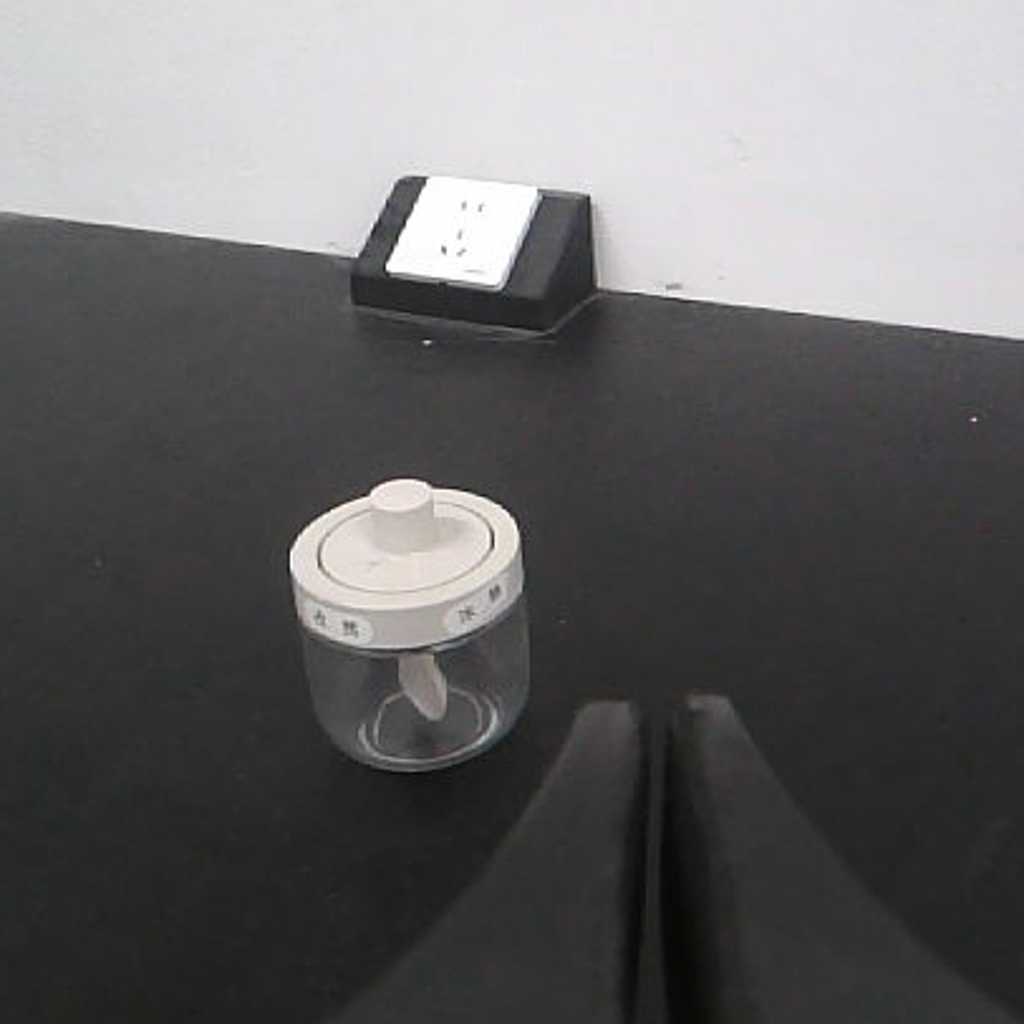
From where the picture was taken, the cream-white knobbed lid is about 0.424 m away.
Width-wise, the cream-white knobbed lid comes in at 0.079 m.
